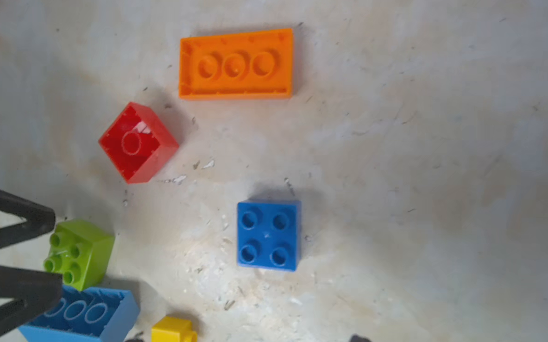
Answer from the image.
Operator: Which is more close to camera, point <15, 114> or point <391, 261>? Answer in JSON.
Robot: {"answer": "point <391, 261>"}
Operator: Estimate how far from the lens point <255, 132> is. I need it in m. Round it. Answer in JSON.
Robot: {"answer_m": 0.18}
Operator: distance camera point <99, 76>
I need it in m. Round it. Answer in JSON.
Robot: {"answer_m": 0.20}
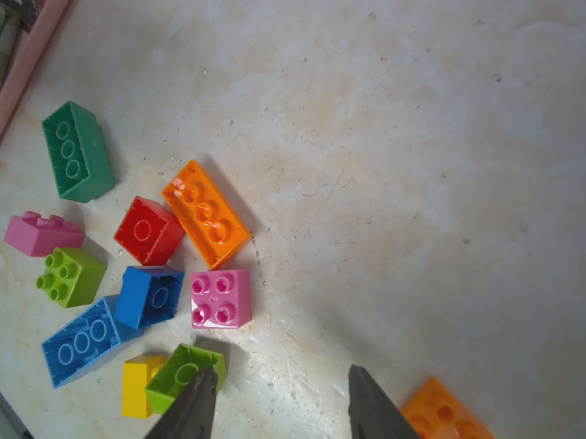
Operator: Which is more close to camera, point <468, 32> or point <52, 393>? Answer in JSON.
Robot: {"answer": "point <468, 32>"}
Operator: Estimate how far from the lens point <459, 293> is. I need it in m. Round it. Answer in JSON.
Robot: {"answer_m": 0.13}
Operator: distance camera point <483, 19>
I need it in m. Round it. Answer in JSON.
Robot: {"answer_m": 0.15}
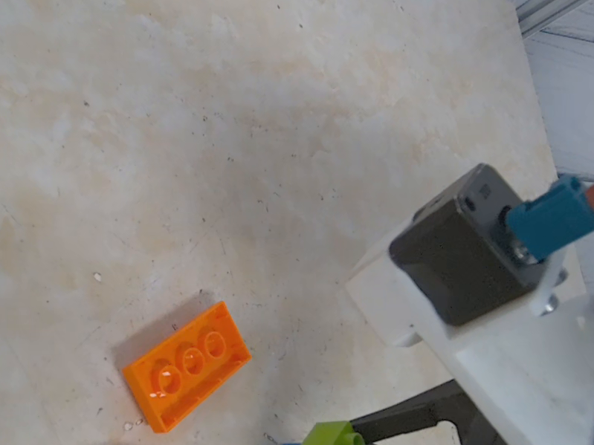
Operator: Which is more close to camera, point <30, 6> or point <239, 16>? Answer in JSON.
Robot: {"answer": "point <30, 6>"}
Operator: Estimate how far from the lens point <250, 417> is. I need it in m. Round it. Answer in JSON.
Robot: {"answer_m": 0.25}
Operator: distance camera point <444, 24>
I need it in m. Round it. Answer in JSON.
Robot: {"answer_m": 0.62}
